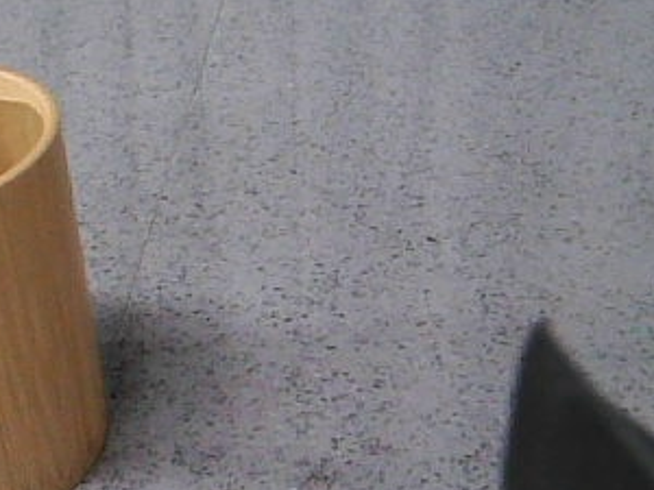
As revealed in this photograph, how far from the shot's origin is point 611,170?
50.5 centimetres

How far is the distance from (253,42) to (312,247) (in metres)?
0.192

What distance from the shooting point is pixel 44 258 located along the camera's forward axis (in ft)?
1.003

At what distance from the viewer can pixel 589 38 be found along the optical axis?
23.78 inches

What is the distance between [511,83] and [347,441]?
0.841ft

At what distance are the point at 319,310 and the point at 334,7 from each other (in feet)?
0.883

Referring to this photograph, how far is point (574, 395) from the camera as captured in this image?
111 millimetres

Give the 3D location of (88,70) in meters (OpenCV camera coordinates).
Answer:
(-0.133, -0.098, 0.587)

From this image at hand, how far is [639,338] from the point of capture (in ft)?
1.378

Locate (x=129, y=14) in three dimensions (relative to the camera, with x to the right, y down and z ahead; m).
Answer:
(-0.120, -0.141, 0.641)

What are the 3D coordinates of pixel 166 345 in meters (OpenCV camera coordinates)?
(-0.062, 0.039, 0.417)

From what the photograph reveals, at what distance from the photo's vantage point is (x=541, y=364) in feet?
0.392

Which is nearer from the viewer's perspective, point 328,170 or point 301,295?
point 301,295

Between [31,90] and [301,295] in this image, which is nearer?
[31,90]

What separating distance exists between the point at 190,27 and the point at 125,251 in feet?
0.696

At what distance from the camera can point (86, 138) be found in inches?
21.00

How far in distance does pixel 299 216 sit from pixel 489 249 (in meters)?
0.083

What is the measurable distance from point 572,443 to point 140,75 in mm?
500

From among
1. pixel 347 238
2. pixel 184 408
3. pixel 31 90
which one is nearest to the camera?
pixel 31 90

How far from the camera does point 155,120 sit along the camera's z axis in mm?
545

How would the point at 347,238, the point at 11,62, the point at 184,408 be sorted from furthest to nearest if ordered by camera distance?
the point at 11,62 > the point at 347,238 > the point at 184,408

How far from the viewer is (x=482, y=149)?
20.51 inches

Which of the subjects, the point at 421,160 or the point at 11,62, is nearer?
the point at 421,160
